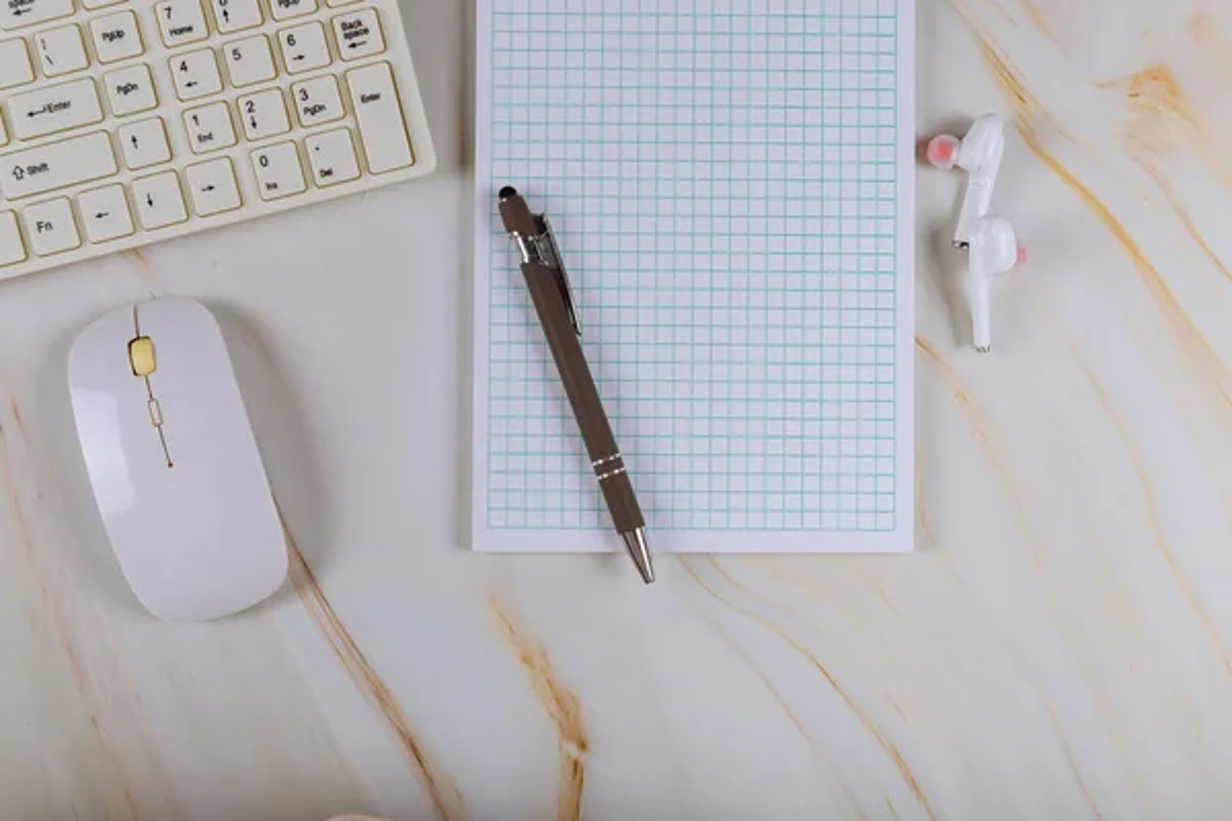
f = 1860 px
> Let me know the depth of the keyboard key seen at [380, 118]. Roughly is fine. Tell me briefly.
The keyboard key seen at [380, 118] appears at a camera distance of 61 cm.
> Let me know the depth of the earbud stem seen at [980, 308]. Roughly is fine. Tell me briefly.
The earbud stem seen at [980, 308] appears at a camera distance of 62 cm.
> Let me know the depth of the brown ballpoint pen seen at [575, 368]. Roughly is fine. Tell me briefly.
The brown ballpoint pen seen at [575, 368] appears at a camera distance of 61 cm.
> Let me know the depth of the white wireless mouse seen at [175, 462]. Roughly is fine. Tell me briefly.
The white wireless mouse seen at [175, 462] appears at a camera distance of 59 cm.
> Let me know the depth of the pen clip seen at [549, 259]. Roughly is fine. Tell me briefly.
The pen clip seen at [549, 259] appears at a camera distance of 62 cm.
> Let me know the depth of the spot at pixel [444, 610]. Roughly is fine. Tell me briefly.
The spot at pixel [444, 610] appears at a camera distance of 63 cm.
